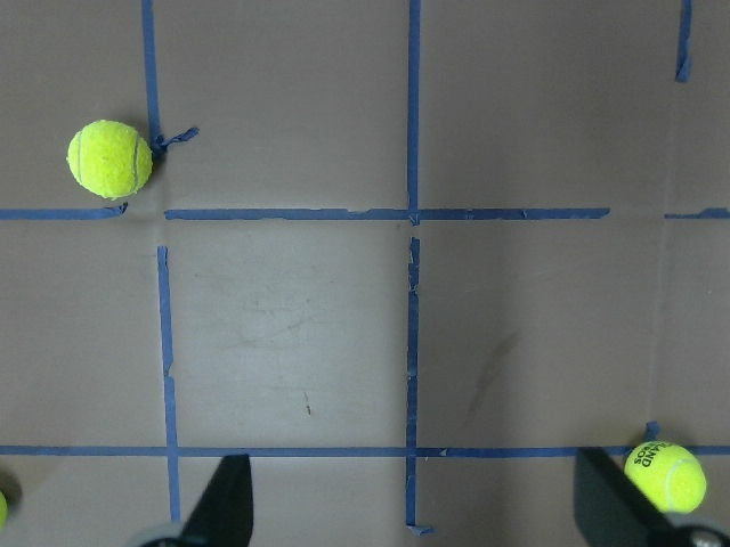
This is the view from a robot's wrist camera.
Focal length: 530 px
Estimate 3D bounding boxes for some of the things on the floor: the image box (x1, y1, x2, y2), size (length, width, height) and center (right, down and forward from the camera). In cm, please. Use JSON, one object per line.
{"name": "yellow tennis ball", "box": [66, 120, 153, 198], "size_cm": [6.0, 6.0, 6.0], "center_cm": [-21.3, -9.9, 46.4]}

